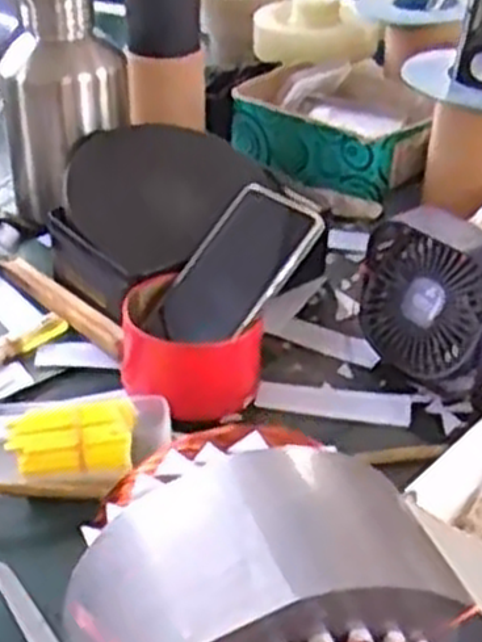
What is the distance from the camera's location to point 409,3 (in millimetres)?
1143

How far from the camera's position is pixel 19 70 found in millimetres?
930

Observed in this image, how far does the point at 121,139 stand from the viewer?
92.8cm

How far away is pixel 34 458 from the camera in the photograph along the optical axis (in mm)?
634

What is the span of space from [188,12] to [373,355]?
42.4cm

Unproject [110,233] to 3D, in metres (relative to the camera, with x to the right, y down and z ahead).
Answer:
(-0.120, -0.081, 0.887)

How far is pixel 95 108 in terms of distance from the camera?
93.7 centimetres

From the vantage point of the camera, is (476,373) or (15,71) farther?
(15,71)

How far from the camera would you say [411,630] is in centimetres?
34.3

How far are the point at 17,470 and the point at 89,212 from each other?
1.076ft

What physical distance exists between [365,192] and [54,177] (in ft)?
1.062

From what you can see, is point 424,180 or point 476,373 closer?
point 476,373

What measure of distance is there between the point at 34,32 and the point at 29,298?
266 millimetres

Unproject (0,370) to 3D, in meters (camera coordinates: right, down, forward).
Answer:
(-0.191, 0.040, 0.752)

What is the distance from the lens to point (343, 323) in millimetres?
856

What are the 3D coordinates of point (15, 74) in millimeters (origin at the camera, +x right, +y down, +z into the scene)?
(-218, -239, 918)

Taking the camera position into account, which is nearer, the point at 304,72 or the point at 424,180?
the point at 424,180

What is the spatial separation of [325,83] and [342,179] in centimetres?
16.6

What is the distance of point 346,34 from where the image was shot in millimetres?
1202

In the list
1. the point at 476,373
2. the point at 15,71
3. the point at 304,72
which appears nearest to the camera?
the point at 476,373

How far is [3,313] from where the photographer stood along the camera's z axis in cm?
84.1

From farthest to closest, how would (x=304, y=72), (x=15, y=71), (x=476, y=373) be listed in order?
1. (x=304, y=72)
2. (x=15, y=71)
3. (x=476, y=373)

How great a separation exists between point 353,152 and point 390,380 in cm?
30.5
